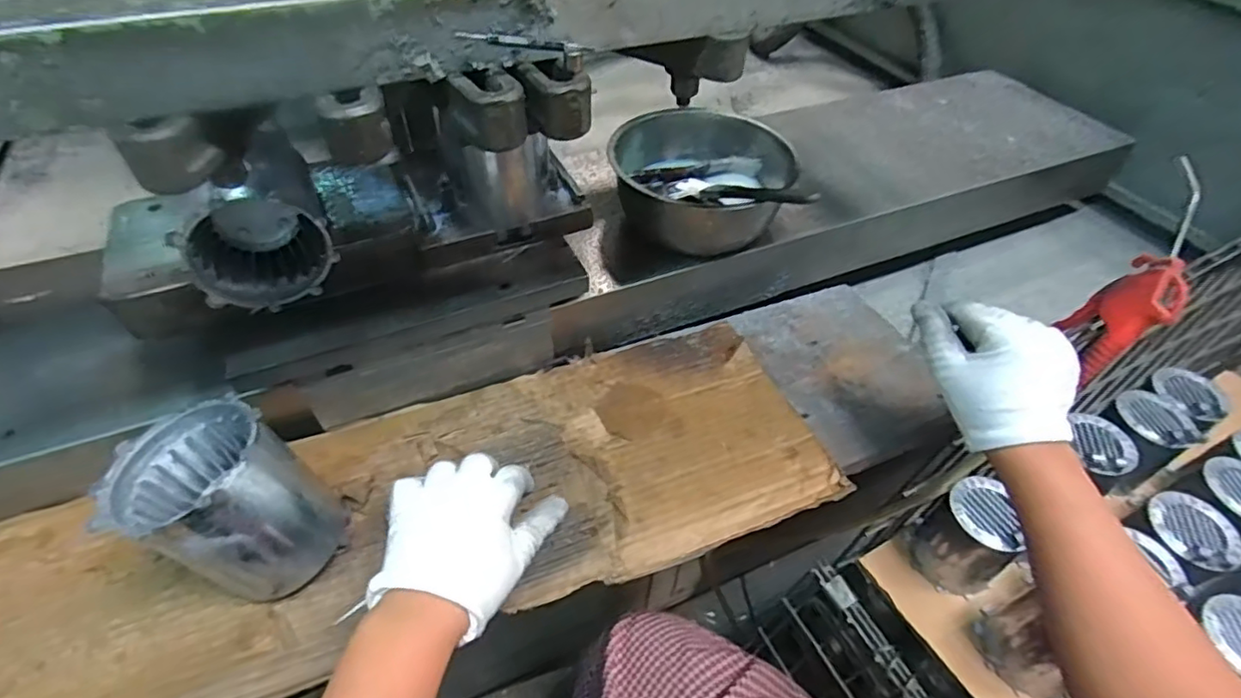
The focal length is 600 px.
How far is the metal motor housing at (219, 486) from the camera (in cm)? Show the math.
Edges: (118, 446), (340, 548)
Physical size ≈ 16.5 cm
Apparent size = √((340 - 118)² + (548 - 446)²) = 244 px
Depth = focal length · physical size / apparent size = 600 · 16.5 / 244 = 40.6 cm
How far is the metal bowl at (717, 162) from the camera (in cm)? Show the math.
Edges: (611, 166), (799, 166)
Physical size ≈ 19.8 cm
Apparent size = 799 - 611 = 188 px
Depth = focal length · physical size / apparent size = 600 · 19.8 / 188 = 63.2 cm
